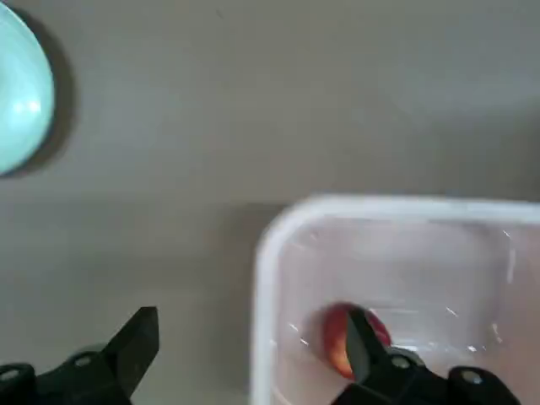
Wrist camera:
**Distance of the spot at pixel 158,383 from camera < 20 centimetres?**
No.

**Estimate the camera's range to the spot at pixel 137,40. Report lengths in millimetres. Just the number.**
372

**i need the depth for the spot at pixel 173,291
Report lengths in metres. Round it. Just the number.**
0.41

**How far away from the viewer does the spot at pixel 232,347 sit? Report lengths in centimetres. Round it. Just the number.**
42

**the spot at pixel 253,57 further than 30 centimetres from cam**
Yes.

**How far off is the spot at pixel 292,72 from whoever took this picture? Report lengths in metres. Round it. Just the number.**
0.37

